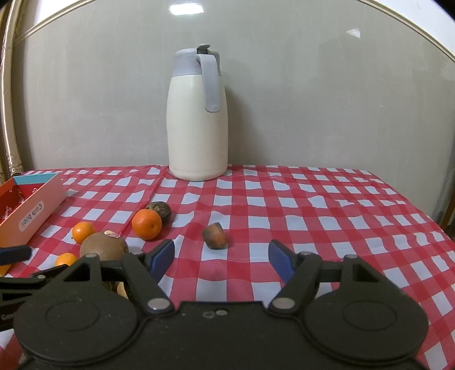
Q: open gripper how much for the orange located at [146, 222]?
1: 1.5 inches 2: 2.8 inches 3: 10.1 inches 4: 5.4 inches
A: 1
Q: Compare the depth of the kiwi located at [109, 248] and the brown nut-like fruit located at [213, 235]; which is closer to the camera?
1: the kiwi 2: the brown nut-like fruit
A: 1
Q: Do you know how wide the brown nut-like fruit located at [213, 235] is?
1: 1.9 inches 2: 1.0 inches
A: 2
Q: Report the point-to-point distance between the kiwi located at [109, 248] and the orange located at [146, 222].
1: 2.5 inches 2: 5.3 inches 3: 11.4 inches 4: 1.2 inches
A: 1
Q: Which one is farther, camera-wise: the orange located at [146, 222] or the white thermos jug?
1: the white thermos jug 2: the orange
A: 1
